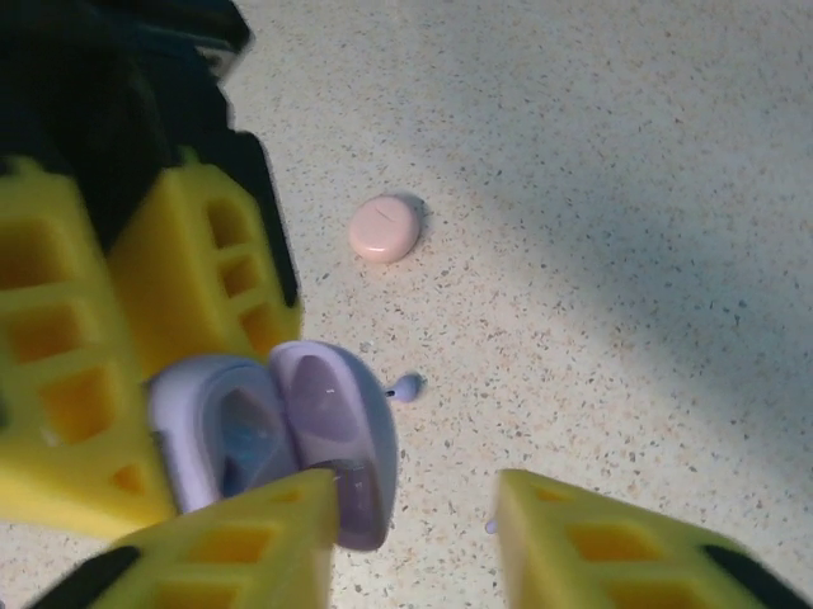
Is the purple earbud at pixel (408, 386) within a radius of 8.2 cm around the gripper fingertips?
=> No
